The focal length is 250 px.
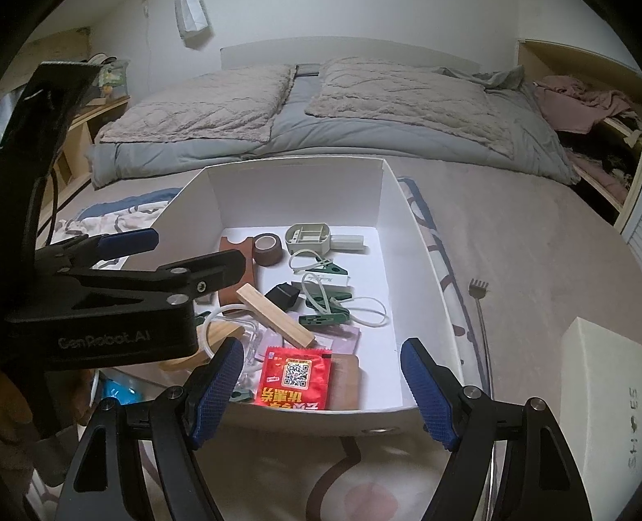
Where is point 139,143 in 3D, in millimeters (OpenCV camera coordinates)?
(-614, -410, 627)

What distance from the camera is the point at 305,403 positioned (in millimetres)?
181

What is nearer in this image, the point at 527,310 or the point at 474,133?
the point at 527,310

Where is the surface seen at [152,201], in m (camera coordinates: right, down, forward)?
(-0.376, -0.138, 0.466)

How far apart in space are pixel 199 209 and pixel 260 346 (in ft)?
0.688

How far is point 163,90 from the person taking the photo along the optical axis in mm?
713

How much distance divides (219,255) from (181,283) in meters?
0.031

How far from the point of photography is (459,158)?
634 millimetres

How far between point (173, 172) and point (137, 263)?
0.627 metres

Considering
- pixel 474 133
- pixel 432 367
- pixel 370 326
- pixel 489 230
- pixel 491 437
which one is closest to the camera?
pixel 491 437

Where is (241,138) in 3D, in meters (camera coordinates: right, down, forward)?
(-0.234, -0.362, 0.658)

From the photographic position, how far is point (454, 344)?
122 millimetres

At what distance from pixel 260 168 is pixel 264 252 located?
0.396ft

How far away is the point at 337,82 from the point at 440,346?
809 millimetres

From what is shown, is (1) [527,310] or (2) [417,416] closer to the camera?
(2) [417,416]

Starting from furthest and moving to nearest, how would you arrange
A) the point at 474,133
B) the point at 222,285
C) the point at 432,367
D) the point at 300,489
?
the point at 474,133
the point at 300,489
the point at 222,285
the point at 432,367

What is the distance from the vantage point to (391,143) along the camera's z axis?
2.118ft

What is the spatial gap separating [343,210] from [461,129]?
56.4cm

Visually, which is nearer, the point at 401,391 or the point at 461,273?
the point at 401,391

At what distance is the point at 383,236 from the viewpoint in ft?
1.126

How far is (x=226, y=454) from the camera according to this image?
0.526 ft

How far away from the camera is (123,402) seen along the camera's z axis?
171 millimetres

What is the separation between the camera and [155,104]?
0.640 meters
